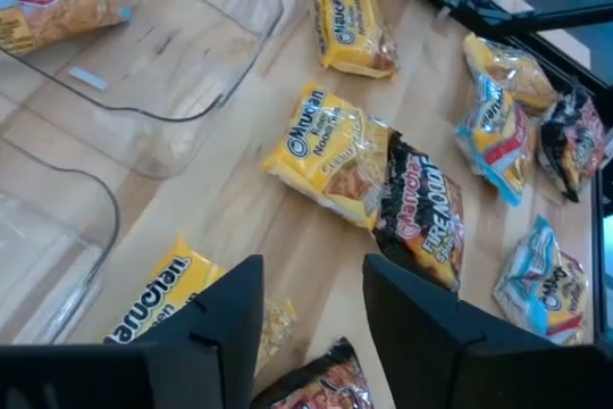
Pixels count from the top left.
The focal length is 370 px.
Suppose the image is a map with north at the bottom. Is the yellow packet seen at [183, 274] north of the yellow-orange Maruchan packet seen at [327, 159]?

yes

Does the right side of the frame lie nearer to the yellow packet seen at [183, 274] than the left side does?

no

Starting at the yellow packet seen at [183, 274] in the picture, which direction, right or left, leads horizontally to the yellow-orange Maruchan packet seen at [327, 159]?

right

